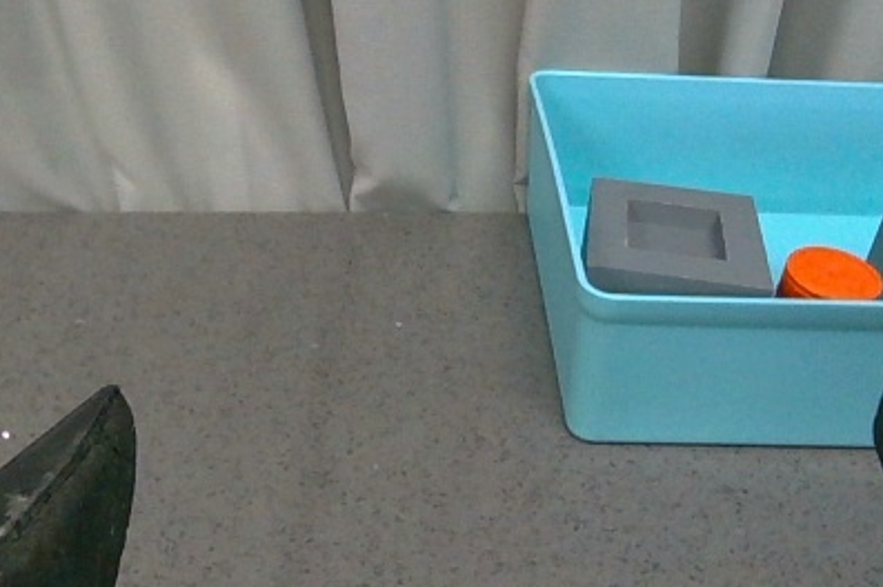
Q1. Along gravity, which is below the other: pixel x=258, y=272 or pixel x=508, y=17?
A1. Pixel x=258, y=272.

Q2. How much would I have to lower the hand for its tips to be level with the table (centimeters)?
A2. ~26.3 centimetres.

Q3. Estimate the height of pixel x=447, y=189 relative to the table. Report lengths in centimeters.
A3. ~1.8 centimetres.

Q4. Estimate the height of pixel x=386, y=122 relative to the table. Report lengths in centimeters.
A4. ~7.8 centimetres.

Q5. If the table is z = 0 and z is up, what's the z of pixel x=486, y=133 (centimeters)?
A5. ~5.4 centimetres.

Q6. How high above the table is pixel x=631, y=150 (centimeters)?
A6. ~4.9 centimetres.

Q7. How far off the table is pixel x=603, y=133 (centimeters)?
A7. ~6.2 centimetres.

